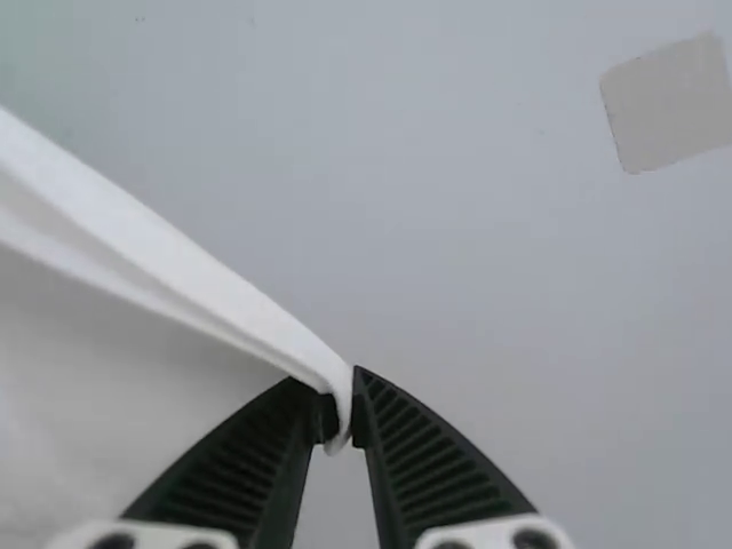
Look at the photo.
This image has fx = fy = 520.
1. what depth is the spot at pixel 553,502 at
0.360 m
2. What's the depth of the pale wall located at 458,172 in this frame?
0.316 m
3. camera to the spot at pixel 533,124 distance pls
0.309 m
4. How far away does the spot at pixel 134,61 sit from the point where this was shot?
0.313 m
